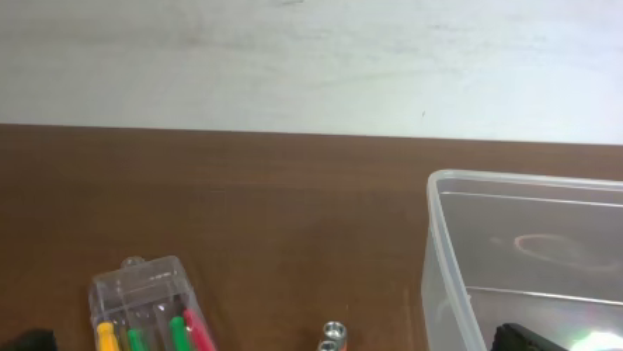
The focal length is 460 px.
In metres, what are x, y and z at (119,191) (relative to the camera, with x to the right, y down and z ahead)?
(-0.208, 0.017, 0.479)

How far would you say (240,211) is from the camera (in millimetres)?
458

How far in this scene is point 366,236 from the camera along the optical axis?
43.0 centimetres

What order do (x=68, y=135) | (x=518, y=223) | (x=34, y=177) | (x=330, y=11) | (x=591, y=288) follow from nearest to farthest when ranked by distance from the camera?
(x=518, y=223) → (x=591, y=288) → (x=34, y=177) → (x=330, y=11) → (x=68, y=135)

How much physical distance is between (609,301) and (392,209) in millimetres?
194

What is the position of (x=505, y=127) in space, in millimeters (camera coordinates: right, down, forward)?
(259, -65, 633)

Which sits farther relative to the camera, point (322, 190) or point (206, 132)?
point (206, 132)

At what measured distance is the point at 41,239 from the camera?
1.304ft

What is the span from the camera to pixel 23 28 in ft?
1.865

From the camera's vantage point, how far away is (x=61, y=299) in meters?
0.334

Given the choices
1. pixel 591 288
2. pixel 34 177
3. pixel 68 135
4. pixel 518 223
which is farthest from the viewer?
pixel 68 135

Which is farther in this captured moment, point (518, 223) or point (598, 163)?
point (598, 163)

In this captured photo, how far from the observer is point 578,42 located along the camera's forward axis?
579 mm

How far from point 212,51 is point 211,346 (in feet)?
1.320

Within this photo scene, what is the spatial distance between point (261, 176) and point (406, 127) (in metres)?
0.226

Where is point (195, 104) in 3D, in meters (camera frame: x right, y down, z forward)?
(-0.160, -0.097, 0.618)

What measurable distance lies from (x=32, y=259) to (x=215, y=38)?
1.115 feet

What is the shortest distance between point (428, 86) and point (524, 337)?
551 millimetres

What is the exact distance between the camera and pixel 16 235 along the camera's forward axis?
0.402 m

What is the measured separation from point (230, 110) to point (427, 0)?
281 millimetres

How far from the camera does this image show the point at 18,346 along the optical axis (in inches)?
3.04

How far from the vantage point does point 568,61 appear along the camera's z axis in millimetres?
590
